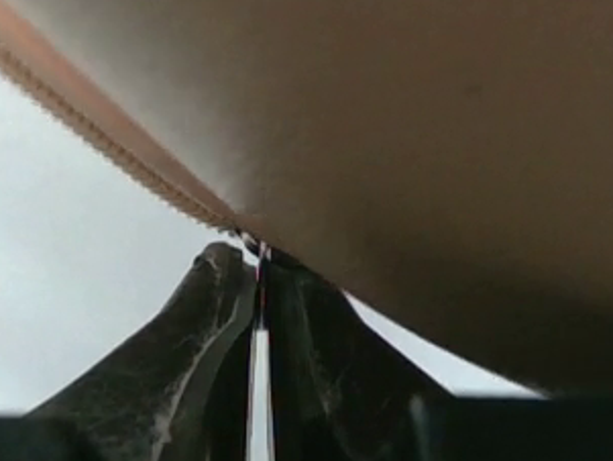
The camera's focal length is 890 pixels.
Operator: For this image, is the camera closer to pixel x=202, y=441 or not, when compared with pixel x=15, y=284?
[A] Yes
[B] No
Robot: [A] Yes
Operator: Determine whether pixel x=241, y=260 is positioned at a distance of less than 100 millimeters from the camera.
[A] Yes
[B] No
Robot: [B] No
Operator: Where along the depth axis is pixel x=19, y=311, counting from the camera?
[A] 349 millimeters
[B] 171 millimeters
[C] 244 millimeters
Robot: [C] 244 millimeters
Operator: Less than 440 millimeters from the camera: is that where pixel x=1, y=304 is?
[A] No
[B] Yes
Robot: [B] Yes
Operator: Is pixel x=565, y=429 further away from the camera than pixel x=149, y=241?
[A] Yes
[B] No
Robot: [B] No
